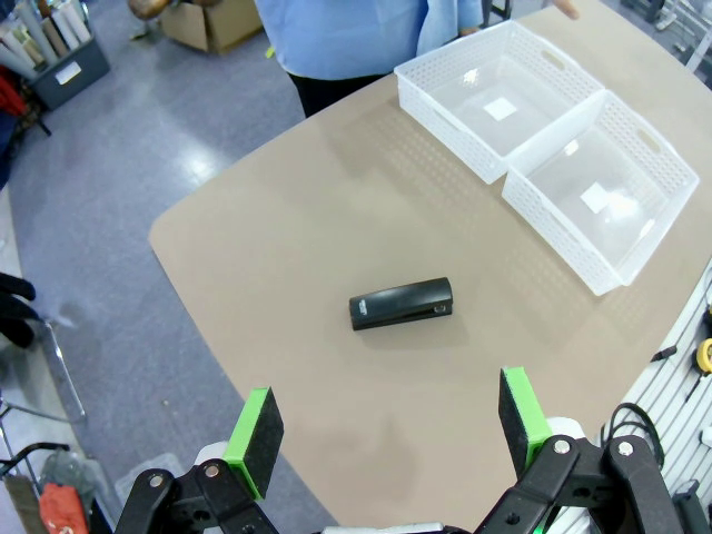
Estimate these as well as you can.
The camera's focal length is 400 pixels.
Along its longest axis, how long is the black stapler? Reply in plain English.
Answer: About 11.4 cm, I think.
